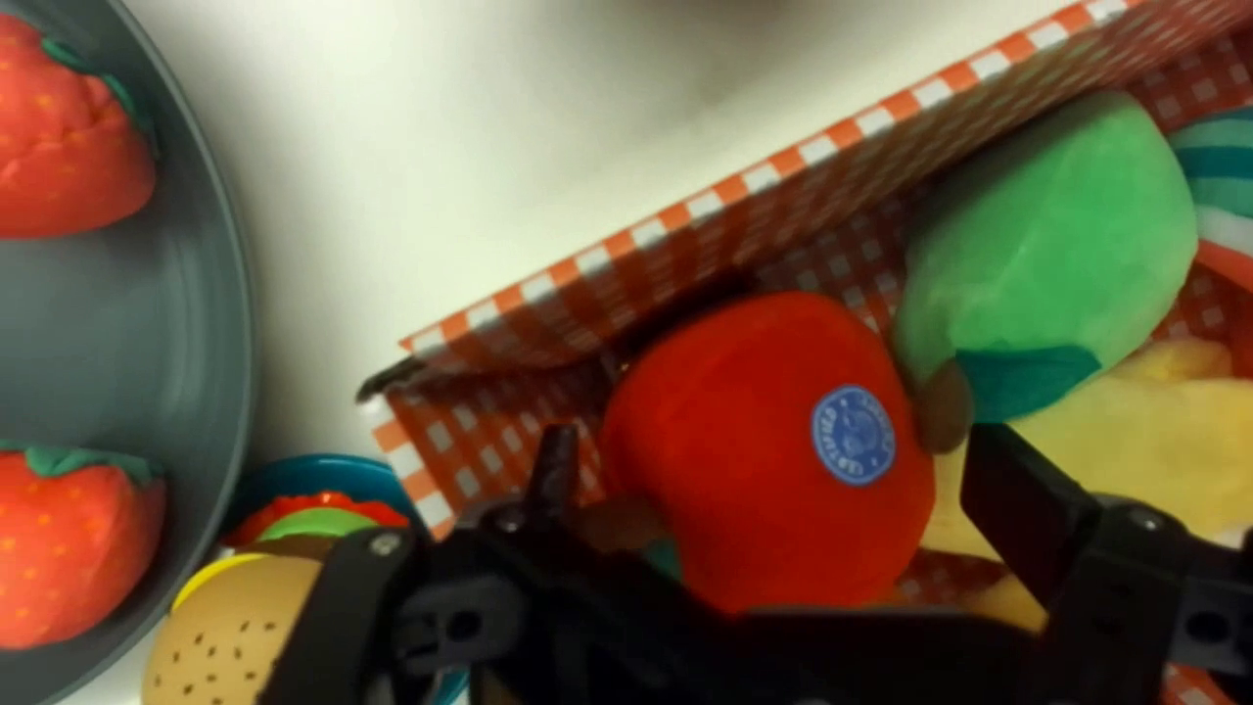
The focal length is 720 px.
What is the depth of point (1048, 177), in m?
0.166
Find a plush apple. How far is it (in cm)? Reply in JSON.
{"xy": [743, 441], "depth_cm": 15.9}
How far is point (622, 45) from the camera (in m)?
0.213
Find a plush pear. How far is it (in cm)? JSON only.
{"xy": [1057, 255], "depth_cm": 16.5}
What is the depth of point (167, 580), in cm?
20.1
